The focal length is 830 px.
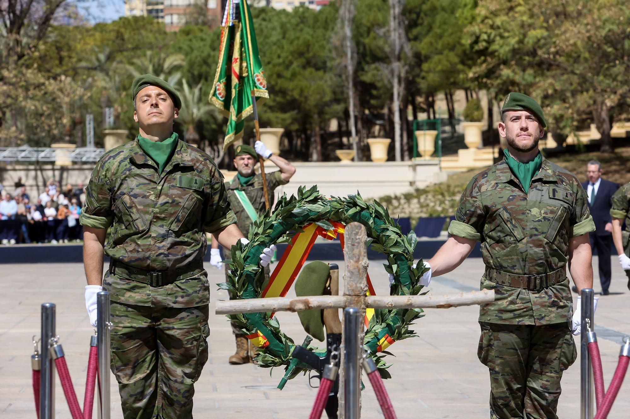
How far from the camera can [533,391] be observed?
169 inches

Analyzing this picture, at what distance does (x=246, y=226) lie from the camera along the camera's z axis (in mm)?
8359

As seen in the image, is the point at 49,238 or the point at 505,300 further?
the point at 49,238

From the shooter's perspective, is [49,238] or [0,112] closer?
[49,238]

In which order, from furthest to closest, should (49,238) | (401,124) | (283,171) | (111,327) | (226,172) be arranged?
(401,124) > (226,172) > (49,238) > (283,171) > (111,327)

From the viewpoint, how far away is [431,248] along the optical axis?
1844 centimetres

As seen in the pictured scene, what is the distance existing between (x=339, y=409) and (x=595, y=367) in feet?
4.21

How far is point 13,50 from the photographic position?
26.9m

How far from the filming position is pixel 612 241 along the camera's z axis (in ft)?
52.1

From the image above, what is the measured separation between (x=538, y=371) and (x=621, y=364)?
1.65ft

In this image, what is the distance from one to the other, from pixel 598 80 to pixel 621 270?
9.86 metres

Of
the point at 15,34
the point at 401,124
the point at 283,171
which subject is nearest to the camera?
the point at 283,171

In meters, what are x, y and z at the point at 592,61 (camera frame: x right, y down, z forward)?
(8.33, -4.45, 24.83)

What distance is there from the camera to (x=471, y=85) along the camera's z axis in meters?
46.1

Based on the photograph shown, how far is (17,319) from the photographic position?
10344 mm

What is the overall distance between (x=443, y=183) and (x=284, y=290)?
27240mm

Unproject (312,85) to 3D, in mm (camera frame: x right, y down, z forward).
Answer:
(-173, -7195, 47875)

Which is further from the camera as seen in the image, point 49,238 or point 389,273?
point 49,238

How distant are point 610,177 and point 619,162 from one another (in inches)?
104

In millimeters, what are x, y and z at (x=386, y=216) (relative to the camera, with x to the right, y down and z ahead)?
(395, 36, 4539)

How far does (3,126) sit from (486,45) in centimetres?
1889

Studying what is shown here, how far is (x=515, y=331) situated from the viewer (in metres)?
4.33

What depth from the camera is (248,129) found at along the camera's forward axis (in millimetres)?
47688
